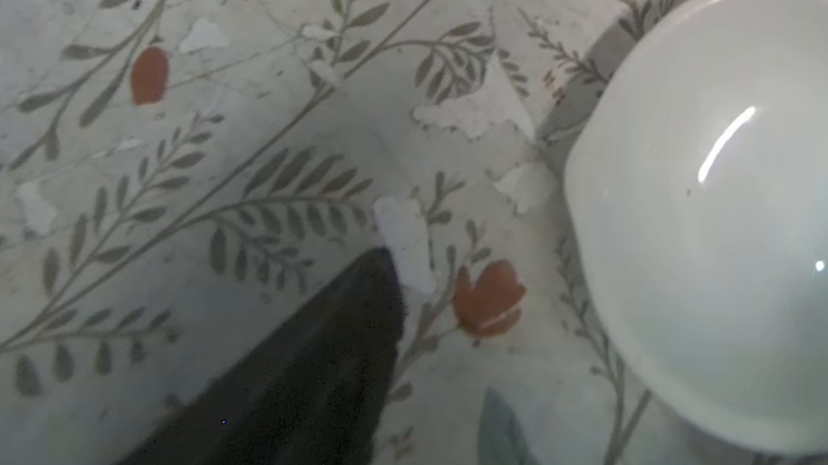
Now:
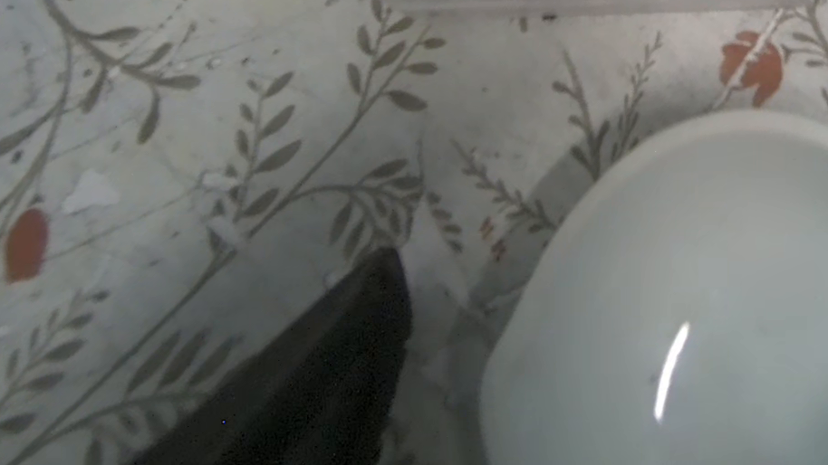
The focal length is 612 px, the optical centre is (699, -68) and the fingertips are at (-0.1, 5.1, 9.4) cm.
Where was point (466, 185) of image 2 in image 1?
[531, 44]
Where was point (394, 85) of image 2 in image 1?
out of view
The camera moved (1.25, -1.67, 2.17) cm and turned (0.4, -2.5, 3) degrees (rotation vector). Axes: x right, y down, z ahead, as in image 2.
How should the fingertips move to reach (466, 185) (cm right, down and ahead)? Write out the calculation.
In image 1: (531, 44)
Lens distortion: small
Corrected for the turn = (531, 44) rotated by (-0.4, 2.5, -3) degrees = (565, 55)
Parallax in y = 55 - 185 = -130 px
Pixels from centre = 55 - (-68) = 123 px
Depth = (focal length * move down - pixels from centre * move ahead) / parallax = (612 * (-1.67) - 123 * 2.17) / (-130) = (-1022.04 - 266.91) / (-130) = -1288.95 / (-130) = 9.9 cm
Right of the camera: about -3.8 cm
Down from the camera: about 3.8 cm
From the fingertips = (right, down, depth) - fingertips = (-3.8, 3.8, 9.9) - (-0.1, 5.1, 9.4) = (-3.7, -1.3, 0.5) cm
Between the fingers? maybe
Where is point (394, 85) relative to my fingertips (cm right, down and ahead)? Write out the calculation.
In image 1: out of view, so can't triangulate
Estimated depth: about 11.3 cm
Right of the camera = (x - centre x) * depth / focal length = (394 - 699) * 11.3 / 612 = -5.6 cm
Down from the camera = (y - centre y) * depth / focal length = (85 - (-68)) * 11.3 / 612 = 2.8 cm
From the fingertips = (right, down, depth) - fingertips = (-5.6, 2.8, 11.3) - (-0.1, 5.1, 9.4) = (-5.5, -2.3, 1.9) cm
Between the fingers? no
